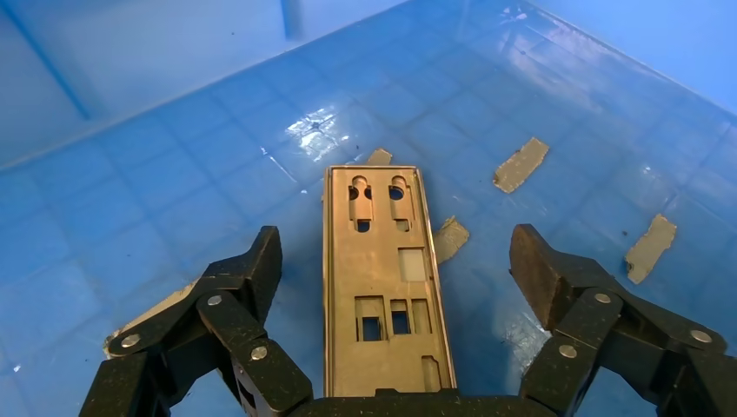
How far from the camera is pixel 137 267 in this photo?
0.565 ft

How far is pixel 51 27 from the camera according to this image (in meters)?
0.17

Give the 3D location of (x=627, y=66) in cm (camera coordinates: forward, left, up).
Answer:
(27.1, -18.7, 10.6)

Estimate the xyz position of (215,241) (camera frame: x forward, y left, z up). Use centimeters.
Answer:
(18.1, 7.4, -1.4)

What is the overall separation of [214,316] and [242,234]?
0.09 meters

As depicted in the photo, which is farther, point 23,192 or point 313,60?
point 313,60

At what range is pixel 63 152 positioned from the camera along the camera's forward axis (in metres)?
0.21

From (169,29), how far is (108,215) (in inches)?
4.22

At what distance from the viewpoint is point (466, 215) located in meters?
0.20

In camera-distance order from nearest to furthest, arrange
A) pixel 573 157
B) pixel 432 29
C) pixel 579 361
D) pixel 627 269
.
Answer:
pixel 579 361, pixel 627 269, pixel 573 157, pixel 432 29

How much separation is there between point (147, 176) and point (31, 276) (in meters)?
0.07

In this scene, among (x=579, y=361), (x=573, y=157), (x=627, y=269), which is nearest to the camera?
(x=579, y=361)

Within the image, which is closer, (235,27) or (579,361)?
(579,361)

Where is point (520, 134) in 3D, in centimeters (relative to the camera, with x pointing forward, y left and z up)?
(23.0, -9.2, 4.8)

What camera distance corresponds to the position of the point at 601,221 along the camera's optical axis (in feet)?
0.65

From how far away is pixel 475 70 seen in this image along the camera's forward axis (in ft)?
0.85

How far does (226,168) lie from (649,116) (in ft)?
0.86

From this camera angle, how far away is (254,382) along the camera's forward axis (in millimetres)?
79

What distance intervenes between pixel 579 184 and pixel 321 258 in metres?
0.15

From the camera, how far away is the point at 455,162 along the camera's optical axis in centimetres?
21.6

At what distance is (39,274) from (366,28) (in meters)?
0.25

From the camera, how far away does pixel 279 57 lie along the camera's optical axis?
0.26 metres

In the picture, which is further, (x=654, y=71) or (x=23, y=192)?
(x=654, y=71)
